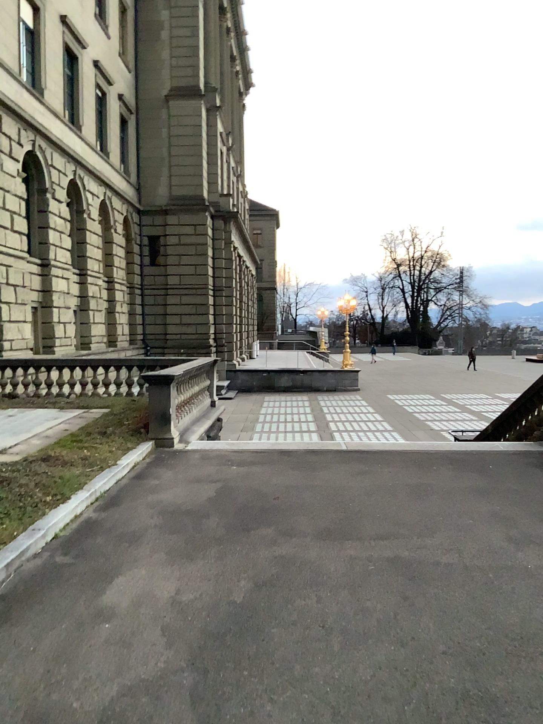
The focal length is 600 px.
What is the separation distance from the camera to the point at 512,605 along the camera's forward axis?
11.9 feet

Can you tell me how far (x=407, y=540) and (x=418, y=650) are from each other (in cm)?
165

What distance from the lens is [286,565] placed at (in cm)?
420

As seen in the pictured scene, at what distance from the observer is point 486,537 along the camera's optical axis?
4.76m

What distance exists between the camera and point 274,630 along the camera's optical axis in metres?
3.28

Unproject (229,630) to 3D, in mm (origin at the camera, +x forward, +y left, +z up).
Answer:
(3275, 225, -1508)

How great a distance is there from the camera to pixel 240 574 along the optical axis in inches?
159

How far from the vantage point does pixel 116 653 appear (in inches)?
119

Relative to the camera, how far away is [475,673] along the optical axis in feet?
9.49

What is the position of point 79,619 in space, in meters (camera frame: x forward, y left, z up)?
(3.40, 1.08, -1.50)

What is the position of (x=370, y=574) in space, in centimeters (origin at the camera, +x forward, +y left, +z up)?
(406, -68, -149)

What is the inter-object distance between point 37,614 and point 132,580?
66 cm

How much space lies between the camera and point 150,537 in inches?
186

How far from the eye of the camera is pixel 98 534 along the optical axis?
4793mm
